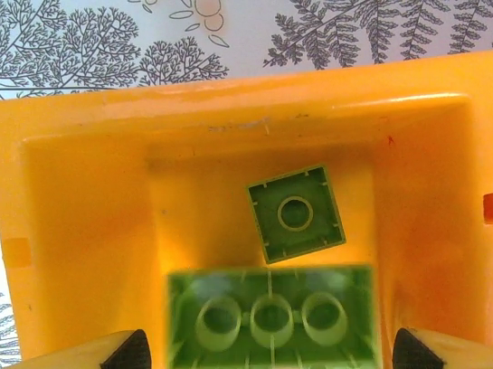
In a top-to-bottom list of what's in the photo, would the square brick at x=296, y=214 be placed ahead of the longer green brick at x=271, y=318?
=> yes
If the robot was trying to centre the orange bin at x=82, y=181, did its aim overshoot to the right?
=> yes
